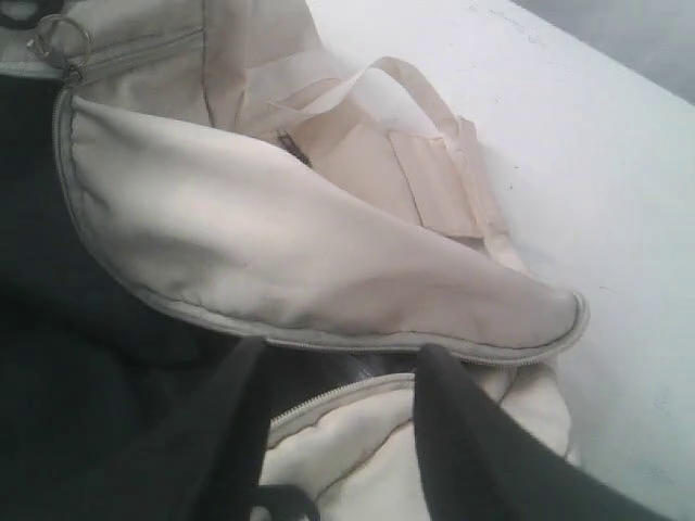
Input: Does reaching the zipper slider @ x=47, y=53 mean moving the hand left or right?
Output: left
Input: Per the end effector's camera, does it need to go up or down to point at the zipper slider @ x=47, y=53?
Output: up
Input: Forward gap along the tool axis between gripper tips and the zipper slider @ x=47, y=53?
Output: 10.0 inches
